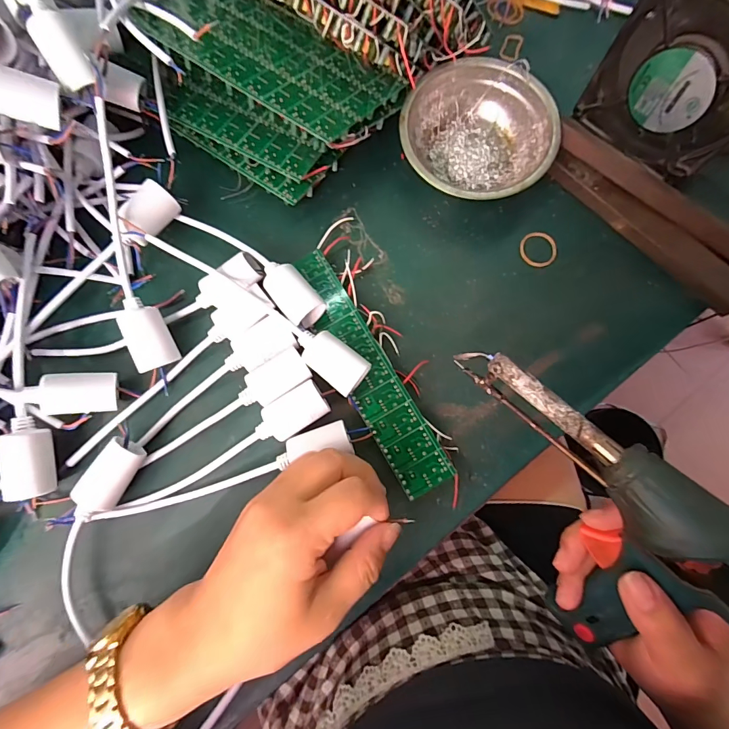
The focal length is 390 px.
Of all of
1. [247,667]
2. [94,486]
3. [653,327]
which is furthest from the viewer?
[653,327]

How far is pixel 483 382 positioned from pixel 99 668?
0.256 m

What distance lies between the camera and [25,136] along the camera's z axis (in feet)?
0.881

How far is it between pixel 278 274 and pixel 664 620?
30.8 centimetres

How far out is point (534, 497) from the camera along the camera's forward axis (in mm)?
419

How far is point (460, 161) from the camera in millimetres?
351

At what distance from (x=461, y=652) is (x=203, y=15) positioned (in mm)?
545

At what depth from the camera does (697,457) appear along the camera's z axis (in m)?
1.091

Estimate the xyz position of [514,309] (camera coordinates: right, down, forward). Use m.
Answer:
(0.126, -0.046, 0.323)

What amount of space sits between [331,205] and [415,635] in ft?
1.223

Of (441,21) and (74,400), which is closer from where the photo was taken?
(74,400)

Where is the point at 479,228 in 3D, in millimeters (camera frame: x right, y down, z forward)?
(102, -121, 342)

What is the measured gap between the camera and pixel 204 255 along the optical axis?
1.076ft

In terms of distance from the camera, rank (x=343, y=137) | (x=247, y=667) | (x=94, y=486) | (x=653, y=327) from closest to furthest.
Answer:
1. (x=247, y=667)
2. (x=94, y=486)
3. (x=343, y=137)
4. (x=653, y=327)

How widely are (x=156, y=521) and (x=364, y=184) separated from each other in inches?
12.77

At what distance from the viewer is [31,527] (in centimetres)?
27.3

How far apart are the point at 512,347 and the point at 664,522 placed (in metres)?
0.158

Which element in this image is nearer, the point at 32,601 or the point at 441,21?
the point at 32,601

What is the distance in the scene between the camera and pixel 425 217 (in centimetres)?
34.5

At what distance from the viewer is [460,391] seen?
0.306 metres

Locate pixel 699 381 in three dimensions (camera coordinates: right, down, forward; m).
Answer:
(0.941, 0.047, 1.083)

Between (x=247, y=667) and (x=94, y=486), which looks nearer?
(x=247, y=667)

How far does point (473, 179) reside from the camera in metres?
0.350
